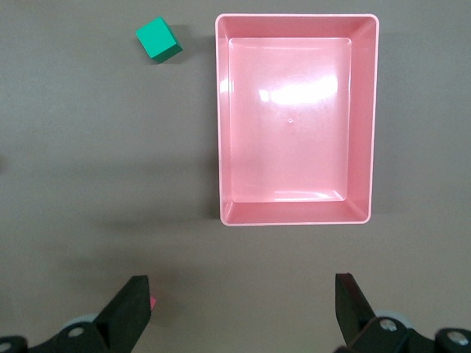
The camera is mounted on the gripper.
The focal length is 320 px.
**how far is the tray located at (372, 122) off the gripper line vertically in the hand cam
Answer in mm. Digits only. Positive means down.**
-86

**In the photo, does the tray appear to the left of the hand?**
no

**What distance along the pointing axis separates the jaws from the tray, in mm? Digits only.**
331

